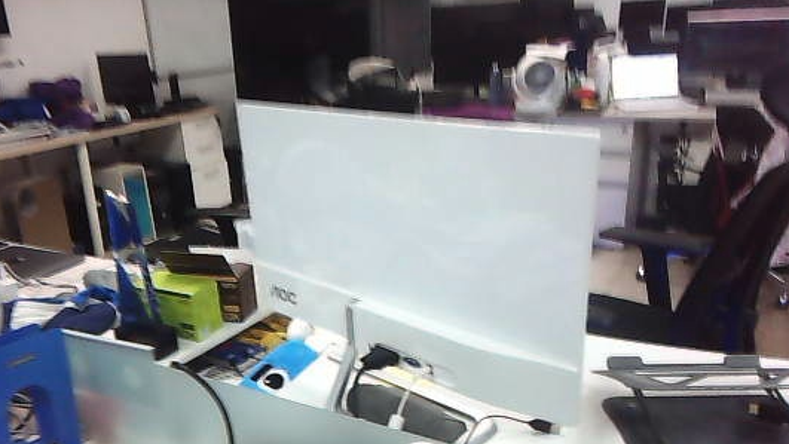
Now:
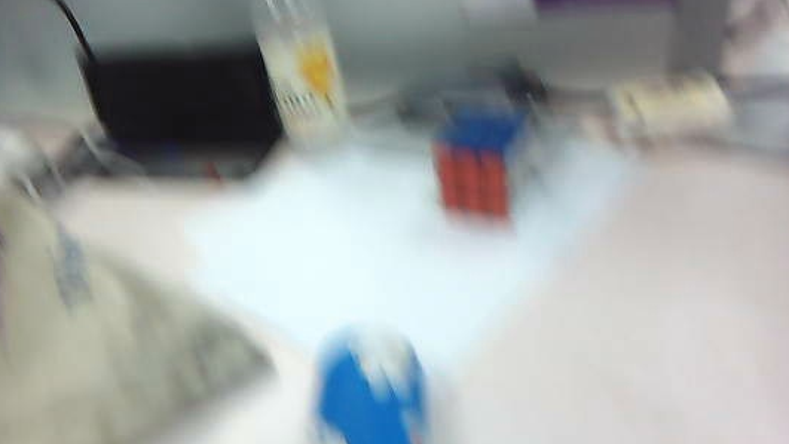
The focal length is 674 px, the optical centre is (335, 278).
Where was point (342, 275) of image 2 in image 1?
out of view
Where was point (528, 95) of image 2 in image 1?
out of view
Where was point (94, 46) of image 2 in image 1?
out of view
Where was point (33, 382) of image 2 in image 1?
out of view
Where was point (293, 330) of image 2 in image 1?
out of view
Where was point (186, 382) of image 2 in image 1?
out of view
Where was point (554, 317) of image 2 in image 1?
out of view
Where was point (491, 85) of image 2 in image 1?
out of view
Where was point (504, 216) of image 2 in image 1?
out of view
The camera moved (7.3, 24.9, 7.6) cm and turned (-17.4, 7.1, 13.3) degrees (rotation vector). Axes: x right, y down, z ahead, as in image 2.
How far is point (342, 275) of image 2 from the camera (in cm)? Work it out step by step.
Same point in image 1: out of view, so can't triangulate
Depth by eye ≈ 50.4 cm
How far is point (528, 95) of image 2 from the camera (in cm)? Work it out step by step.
Same point in image 1: out of view, so can't triangulate
Depth by eye ≈ 60.7 cm
